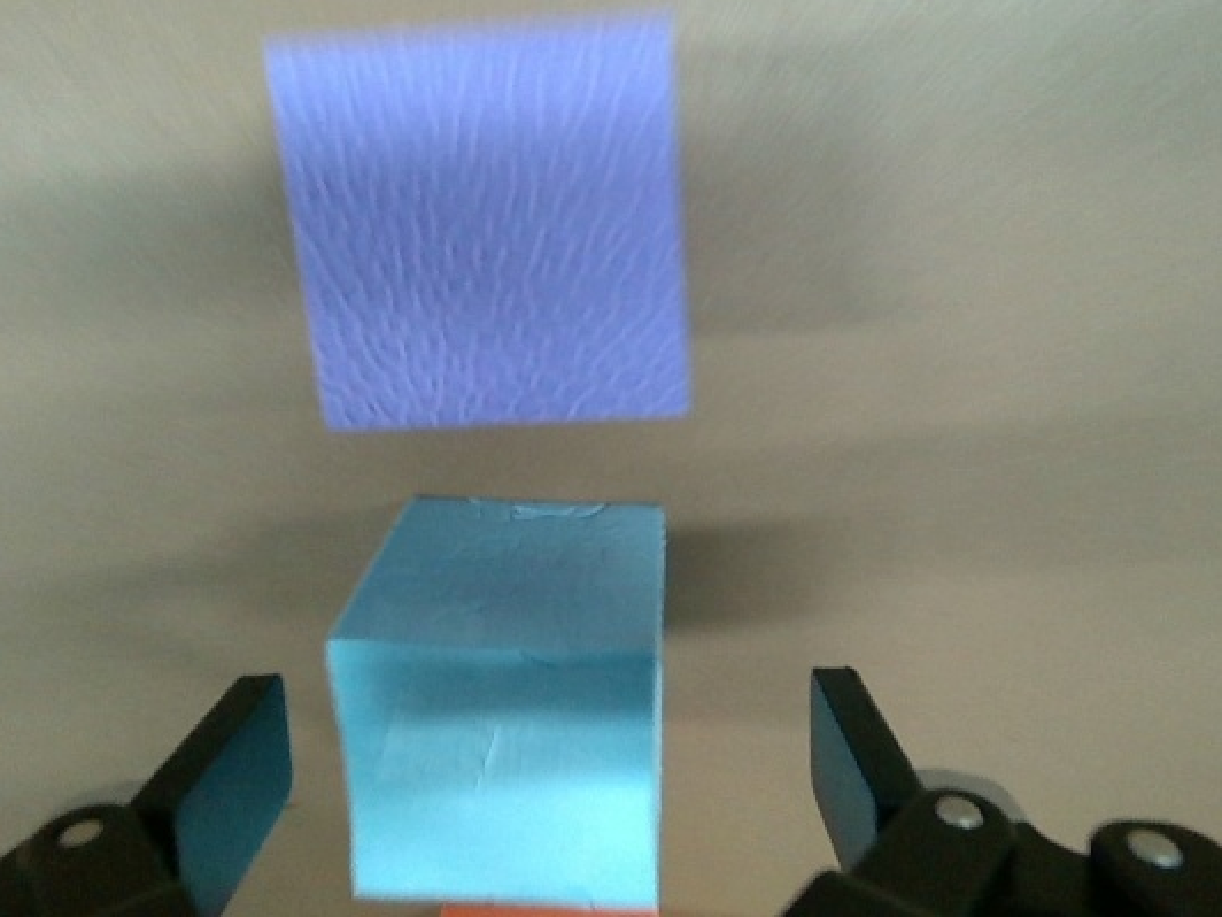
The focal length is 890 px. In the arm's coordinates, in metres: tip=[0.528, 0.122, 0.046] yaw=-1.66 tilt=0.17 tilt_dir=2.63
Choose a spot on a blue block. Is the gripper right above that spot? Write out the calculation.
Blue block: pixel (495, 646)
Going straight down, the gripper lands at: (551, 692)
Gap right in the image: about -0.007 m
Gap up in the image: about 0.015 m
Image right, in the arm's axes = (cos(yaw), sin(yaw)) = (cos(-1.66), sin(-1.66)) = (-0.089, -0.996)
Image up, in the arm's axes = (-sin(yaw), cos(yaw)) = (0.996, -0.089)
Move = gap right * image right + gap up * image up = -0.007 * (-0.089, -0.996) + 0.015 * (0.996, -0.089) = (0.016, 0.006) m
New position = tip + move = (0.528, 0.122) + (0.016, 0.006) = (0.544, 0.128) m
Distance to move = sqrt(0.016^2 + 0.006^2) = 0.017 m
Lined up (within 0.02 m)? 0.017 < 0.02, so yes
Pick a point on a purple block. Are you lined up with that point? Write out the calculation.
Purple block: pixel (483, 198)
Going straight down, the gripper lands at: (551, 692)
Gap right in the image: about -0.020 m
Gap up in the image: about 0.085 m
Image right, in the arm's axes = (cos(yaw), sin(yaw)) = (cos(-1.66), sin(-1.66)) = (-0.089, -0.996)
Image up, in the arm's axes = (-sin(yaw), cos(yaw)) = (0.996, -0.089)
Move = gap right * image right + gap up * image up = -0.020 * (-0.089, -0.996) + 0.085 * (0.996, -0.089) = (0.086, 0.012) m
New position = tip + move = (0.528, 0.122) + (0.086, 0.012) = (0.614, 0.134) m
Distance to move = sqrt(0.086^2 + 0.012^2) = 0.087 m
Lined up (within 0.02 m)? 0.087 >= 0.02, so no
